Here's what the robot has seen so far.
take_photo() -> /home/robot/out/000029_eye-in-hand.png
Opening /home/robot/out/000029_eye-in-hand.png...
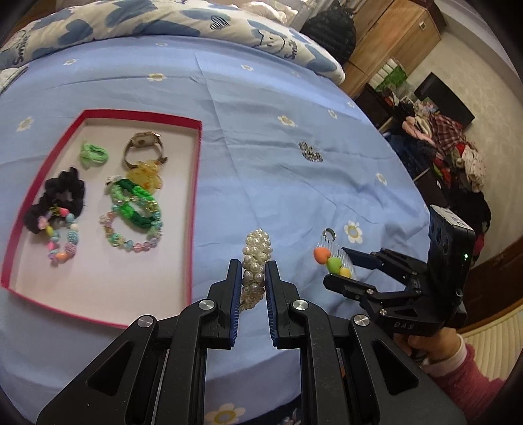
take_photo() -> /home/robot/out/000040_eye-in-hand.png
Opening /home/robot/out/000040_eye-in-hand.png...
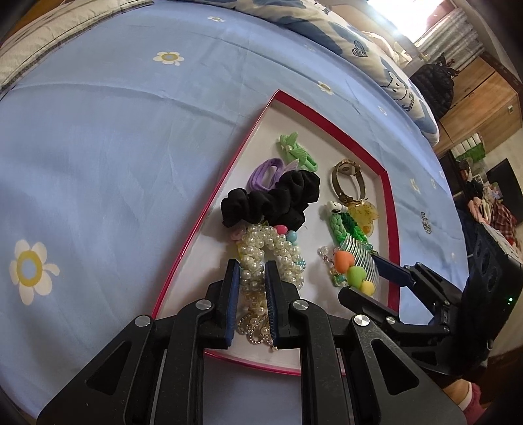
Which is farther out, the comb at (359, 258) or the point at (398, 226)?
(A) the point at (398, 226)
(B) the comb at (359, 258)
A
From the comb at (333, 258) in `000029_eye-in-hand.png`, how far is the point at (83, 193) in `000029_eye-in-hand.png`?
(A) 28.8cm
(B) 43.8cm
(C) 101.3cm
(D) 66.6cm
A
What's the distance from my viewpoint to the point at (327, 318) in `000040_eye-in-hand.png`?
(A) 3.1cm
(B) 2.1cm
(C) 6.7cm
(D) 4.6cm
C
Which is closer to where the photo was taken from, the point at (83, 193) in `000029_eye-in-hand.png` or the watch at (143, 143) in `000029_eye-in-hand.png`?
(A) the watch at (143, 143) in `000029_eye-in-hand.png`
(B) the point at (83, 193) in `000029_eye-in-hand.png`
B
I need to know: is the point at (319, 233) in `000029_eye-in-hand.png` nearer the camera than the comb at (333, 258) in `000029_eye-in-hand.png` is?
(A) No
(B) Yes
A
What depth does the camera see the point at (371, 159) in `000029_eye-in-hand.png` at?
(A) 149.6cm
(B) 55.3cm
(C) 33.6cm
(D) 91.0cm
B
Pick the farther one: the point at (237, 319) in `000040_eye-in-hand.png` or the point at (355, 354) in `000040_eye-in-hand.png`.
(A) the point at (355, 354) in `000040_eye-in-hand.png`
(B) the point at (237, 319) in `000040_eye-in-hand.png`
B
